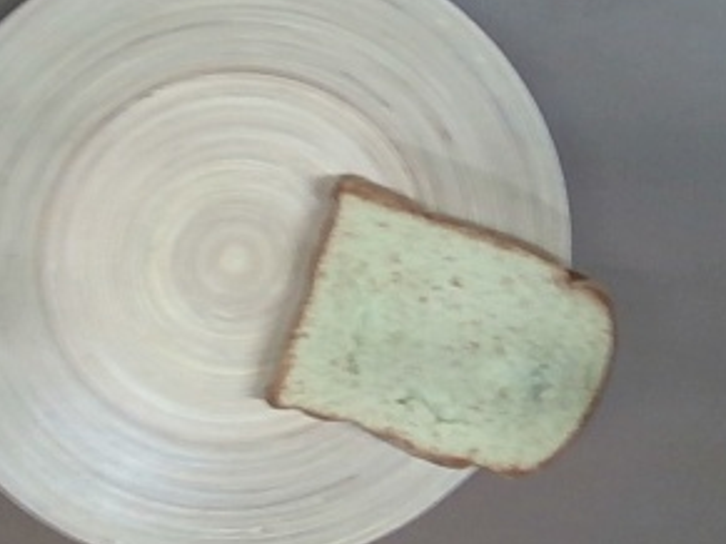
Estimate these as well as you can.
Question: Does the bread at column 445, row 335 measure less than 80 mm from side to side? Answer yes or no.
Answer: No

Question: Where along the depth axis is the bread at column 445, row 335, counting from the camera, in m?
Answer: 0.44 m

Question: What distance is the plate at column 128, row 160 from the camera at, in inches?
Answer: 17 in

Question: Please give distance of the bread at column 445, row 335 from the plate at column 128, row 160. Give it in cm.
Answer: 17 cm

